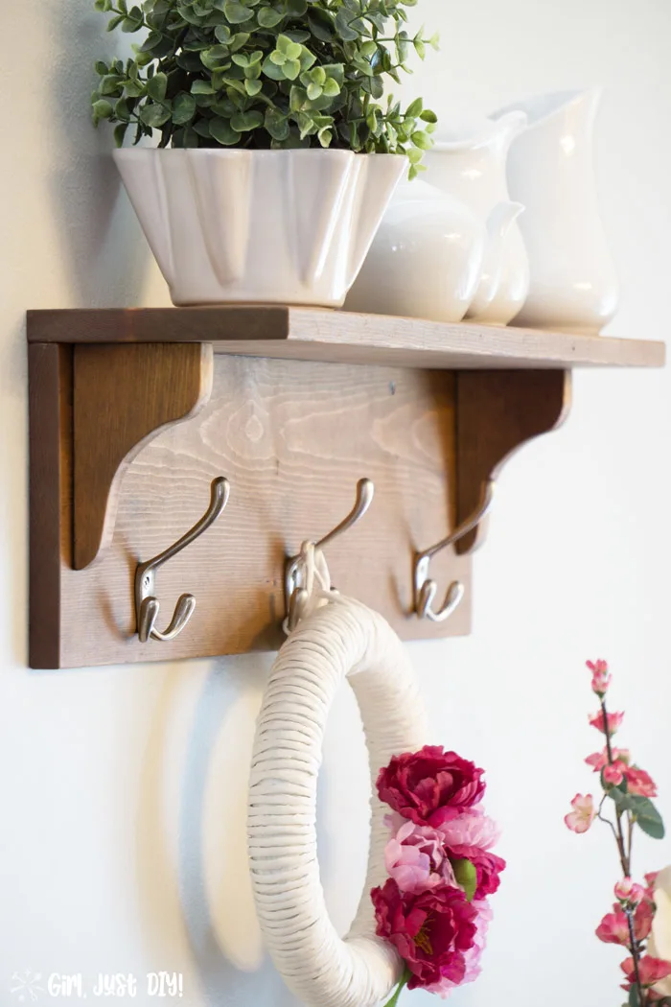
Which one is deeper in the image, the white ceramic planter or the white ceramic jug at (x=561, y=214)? The white ceramic jug
